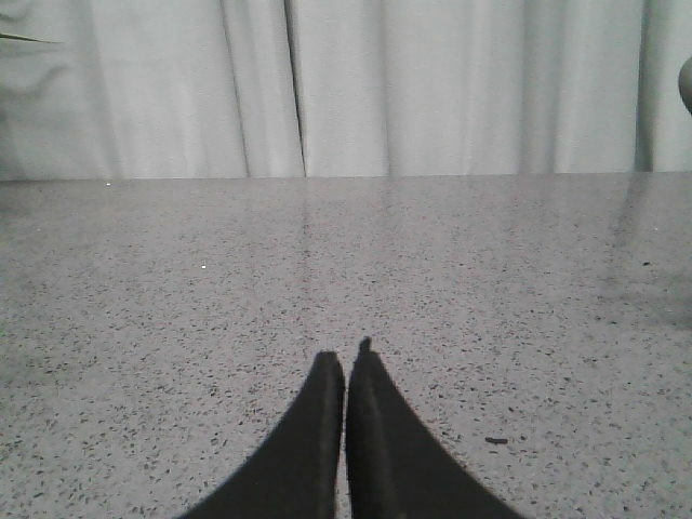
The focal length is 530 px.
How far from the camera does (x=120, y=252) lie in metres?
0.453

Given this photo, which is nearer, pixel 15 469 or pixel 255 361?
pixel 15 469

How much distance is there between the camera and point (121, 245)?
46.6 centimetres

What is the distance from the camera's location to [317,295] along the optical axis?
36.5 centimetres

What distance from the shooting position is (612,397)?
256 mm

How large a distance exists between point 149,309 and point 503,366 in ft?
0.741

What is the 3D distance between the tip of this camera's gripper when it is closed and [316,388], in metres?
0.024

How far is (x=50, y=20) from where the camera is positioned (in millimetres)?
619

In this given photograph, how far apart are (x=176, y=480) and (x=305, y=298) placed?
0.526 feet

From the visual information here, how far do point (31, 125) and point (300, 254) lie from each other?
1.462 feet

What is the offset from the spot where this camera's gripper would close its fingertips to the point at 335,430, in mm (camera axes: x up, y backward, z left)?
(3, 34, 1)

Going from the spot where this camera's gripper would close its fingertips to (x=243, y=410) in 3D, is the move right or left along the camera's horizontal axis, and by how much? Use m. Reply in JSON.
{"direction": "left", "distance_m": 0.049}

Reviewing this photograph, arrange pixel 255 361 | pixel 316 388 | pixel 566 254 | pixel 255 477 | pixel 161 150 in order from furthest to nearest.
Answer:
pixel 161 150, pixel 566 254, pixel 255 361, pixel 316 388, pixel 255 477

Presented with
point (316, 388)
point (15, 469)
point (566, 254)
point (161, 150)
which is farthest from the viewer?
point (161, 150)

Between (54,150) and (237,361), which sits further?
(54,150)

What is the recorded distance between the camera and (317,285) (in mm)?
380

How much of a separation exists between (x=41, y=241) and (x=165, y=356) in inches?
10.07

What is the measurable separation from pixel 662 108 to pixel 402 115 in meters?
0.302

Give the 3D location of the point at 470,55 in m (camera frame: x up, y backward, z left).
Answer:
(0.206, -0.606, -0.140)

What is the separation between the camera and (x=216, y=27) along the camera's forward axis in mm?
618

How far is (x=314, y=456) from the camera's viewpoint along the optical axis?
7.4 centimetres

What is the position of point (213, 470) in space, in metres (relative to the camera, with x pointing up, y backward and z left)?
(-0.096, -0.223, 0.055)

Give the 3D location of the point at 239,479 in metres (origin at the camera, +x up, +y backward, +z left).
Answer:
(-0.031, -0.068, 0.014)

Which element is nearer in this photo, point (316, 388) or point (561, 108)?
point (316, 388)

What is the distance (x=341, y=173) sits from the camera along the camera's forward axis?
2.190ft

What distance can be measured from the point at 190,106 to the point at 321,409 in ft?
2.038

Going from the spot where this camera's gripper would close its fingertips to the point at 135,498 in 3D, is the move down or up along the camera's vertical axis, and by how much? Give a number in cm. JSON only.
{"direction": "down", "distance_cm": 6.9}
